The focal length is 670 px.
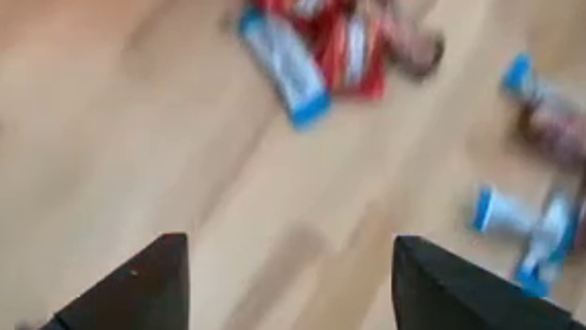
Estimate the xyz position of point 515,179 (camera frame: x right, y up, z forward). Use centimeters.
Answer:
(18.7, -1.2, 58.5)

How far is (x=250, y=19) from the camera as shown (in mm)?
494

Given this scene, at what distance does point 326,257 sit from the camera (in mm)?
496

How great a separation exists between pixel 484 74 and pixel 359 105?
0.133 meters

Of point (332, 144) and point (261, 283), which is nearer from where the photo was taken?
point (261, 283)

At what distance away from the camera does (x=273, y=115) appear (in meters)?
0.497

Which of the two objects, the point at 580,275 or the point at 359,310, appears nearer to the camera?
the point at 359,310

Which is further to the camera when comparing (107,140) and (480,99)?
(480,99)

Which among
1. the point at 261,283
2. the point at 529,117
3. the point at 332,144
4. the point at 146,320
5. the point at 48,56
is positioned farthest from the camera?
the point at 529,117

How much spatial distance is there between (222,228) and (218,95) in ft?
0.317

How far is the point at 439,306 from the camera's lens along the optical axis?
0.293 ft

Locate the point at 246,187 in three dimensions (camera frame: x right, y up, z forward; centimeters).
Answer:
(-3.4, -1.6, 47.8)

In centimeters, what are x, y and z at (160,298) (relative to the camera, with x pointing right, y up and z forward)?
(-1.6, -1.6, 8.0)

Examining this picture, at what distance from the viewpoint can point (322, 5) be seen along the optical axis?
498 mm

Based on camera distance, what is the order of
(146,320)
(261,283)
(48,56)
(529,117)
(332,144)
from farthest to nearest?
(529,117) → (332,144) → (261,283) → (48,56) → (146,320)

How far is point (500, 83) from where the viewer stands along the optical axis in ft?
1.962

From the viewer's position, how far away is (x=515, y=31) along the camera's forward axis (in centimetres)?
61.7

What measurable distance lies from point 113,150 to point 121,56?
68mm

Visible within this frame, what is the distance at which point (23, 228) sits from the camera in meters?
0.408

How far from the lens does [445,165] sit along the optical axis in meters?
0.557

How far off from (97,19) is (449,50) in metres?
0.299

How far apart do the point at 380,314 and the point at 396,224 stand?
0.230 ft

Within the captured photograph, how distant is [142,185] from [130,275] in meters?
0.368
